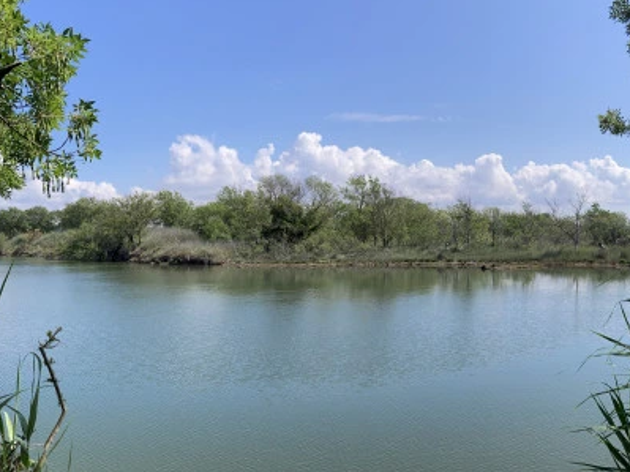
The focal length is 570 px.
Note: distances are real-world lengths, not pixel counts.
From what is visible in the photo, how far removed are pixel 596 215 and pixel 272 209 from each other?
70.8 ft

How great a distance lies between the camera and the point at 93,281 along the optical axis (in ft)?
82.0

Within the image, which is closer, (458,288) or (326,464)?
(326,464)

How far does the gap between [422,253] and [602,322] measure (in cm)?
2180

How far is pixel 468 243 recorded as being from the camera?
37.3 meters

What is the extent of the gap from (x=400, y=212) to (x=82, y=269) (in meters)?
20.8

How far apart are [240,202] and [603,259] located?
84.1 ft

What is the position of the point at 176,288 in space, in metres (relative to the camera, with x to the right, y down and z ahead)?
(-5.31, 2.01, 22.17)

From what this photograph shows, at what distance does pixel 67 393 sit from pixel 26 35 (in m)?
6.14

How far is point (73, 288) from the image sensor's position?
871 inches

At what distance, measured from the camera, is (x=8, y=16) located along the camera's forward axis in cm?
277

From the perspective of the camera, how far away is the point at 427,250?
35746mm

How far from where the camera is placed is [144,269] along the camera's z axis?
3374cm

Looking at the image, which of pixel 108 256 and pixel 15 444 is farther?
pixel 108 256

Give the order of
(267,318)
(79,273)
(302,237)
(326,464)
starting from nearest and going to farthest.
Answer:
(326,464) → (267,318) → (79,273) → (302,237)

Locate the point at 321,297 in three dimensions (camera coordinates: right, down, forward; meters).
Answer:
(0.22, 2.05, 18.97)

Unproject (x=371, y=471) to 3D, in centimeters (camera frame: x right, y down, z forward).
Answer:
(53, 217, 521)

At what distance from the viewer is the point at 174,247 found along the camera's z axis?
1517 inches

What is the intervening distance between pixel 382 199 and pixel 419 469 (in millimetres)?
35720

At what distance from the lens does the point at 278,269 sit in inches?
1285

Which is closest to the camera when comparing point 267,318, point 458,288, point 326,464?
point 326,464

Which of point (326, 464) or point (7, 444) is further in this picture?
point (326, 464)

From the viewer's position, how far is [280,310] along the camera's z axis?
15.9 metres
